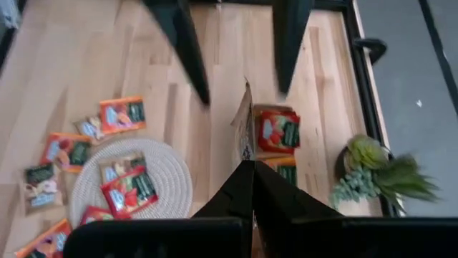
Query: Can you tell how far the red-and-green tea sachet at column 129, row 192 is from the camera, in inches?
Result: Approx. 14.9 in.
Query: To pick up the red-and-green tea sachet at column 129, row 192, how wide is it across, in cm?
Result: Approx. 7.3 cm.
